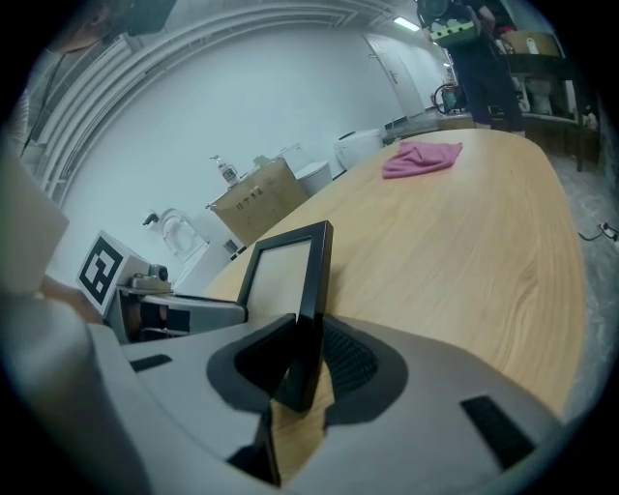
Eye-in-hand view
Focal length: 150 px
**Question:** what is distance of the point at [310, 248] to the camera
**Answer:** roughly 0.123m

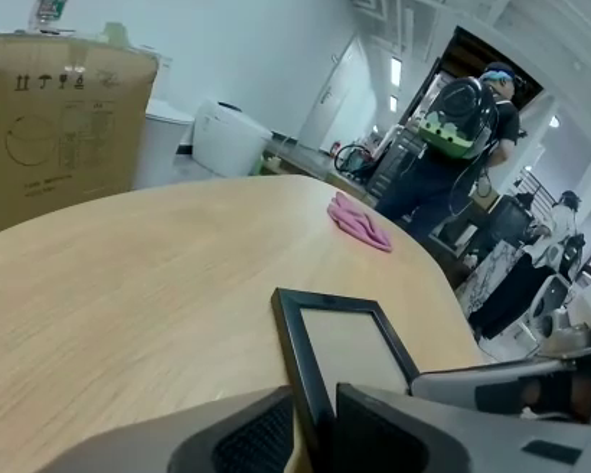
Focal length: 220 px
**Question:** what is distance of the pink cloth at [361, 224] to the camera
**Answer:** roughly 0.427m

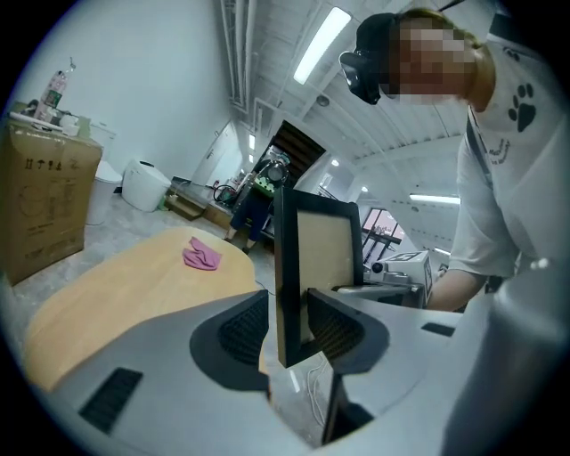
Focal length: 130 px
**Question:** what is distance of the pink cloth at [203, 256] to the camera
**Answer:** roughly 0.502m

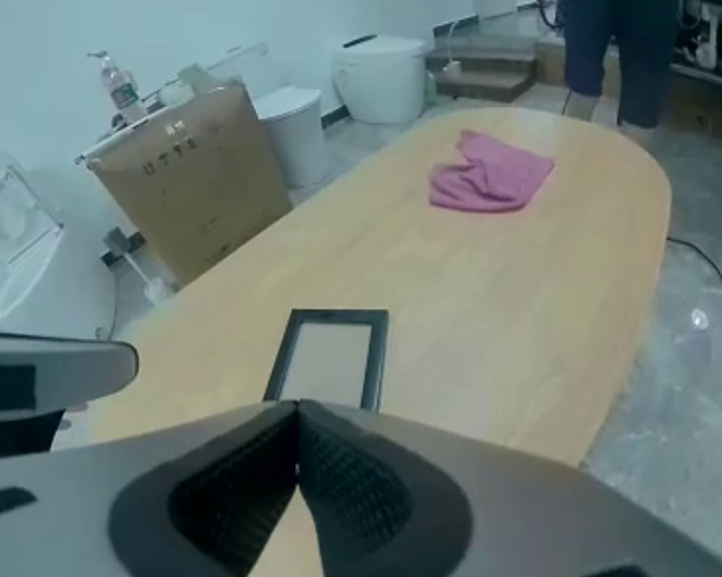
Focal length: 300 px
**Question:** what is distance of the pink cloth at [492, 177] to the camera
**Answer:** roughly 0.413m

